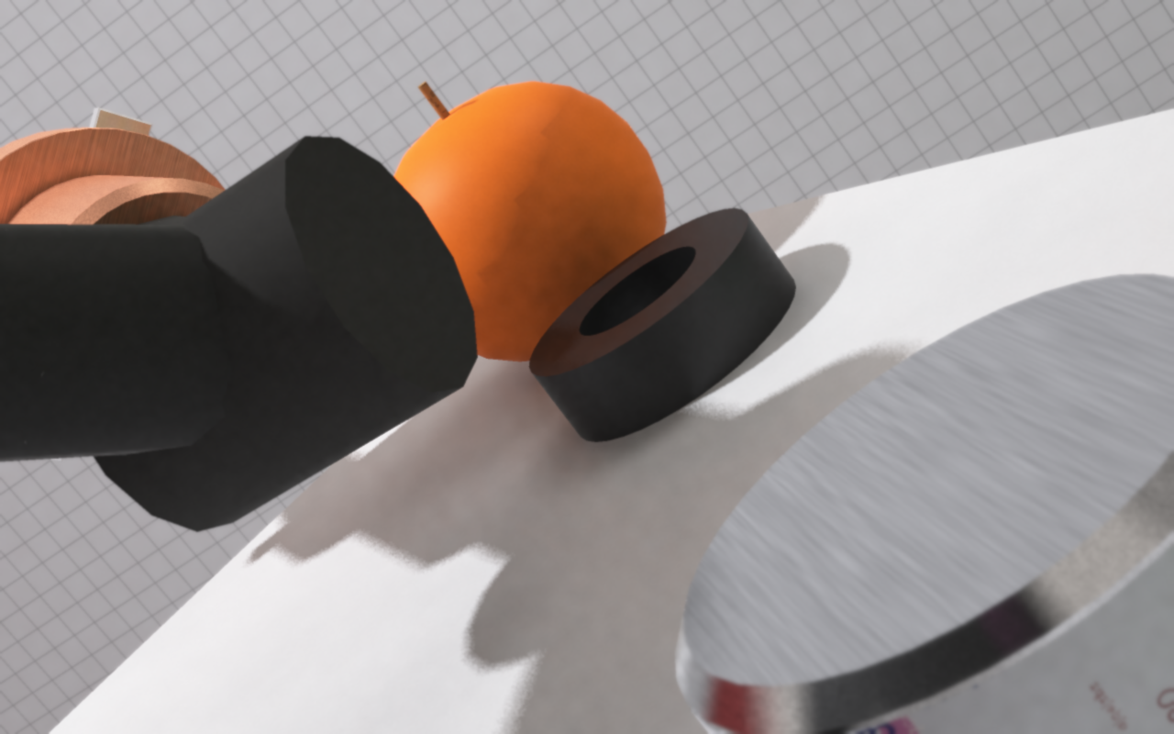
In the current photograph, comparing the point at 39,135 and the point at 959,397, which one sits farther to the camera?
the point at 39,135

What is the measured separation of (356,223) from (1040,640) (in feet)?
0.670

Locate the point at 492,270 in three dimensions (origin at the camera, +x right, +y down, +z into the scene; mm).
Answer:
(-22, -23, 501)

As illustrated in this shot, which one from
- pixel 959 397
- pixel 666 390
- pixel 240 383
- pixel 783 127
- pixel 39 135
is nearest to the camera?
pixel 959 397

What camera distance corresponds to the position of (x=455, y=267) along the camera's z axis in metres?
0.421

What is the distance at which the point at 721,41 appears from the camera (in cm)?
261.7

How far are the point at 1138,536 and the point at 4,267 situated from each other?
21.4 cm

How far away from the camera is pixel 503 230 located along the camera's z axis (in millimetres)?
498

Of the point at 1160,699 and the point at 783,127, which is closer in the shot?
the point at 1160,699

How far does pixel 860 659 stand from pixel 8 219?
347 millimetres

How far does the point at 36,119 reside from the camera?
2.710 metres

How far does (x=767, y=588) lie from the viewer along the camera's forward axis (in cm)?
26.3

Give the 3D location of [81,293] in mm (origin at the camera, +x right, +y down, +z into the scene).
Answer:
(-88, -13, 367)

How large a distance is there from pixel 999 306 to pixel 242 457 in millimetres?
143

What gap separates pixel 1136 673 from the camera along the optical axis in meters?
0.223

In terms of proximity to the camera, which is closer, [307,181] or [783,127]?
[307,181]

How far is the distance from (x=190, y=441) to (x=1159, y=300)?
19.5 cm

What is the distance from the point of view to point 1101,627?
222 millimetres

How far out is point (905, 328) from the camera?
407 mm

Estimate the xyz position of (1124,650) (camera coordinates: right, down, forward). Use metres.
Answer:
(0.057, 0.030, 0.223)

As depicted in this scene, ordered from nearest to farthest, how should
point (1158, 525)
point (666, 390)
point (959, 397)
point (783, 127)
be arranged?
point (1158, 525) < point (959, 397) < point (666, 390) < point (783, 127)

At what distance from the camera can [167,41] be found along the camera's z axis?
266.1cm

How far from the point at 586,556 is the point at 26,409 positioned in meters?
0.113
